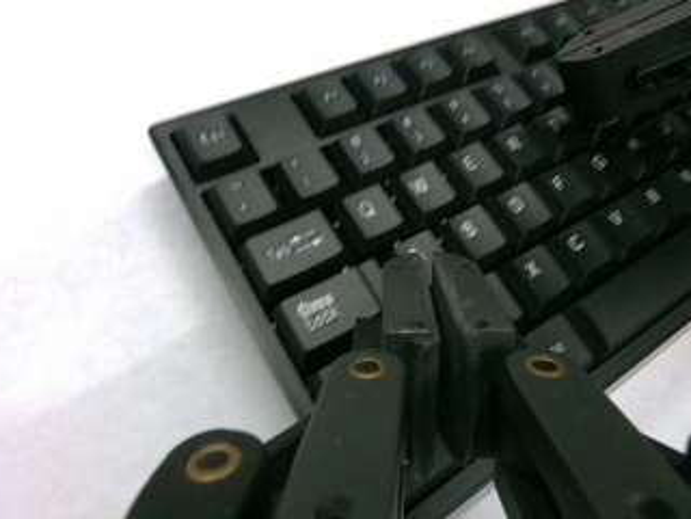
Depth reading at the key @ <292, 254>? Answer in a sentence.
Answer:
The depth is 12.1cm.
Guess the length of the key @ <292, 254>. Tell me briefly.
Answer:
2.5cm end to end.
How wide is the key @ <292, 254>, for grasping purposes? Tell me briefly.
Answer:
Best guess: 1.8cm.
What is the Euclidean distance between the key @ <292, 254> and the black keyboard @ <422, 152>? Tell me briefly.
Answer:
5.2cm
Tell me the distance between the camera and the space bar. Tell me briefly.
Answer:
Estimated at 13.2cm.
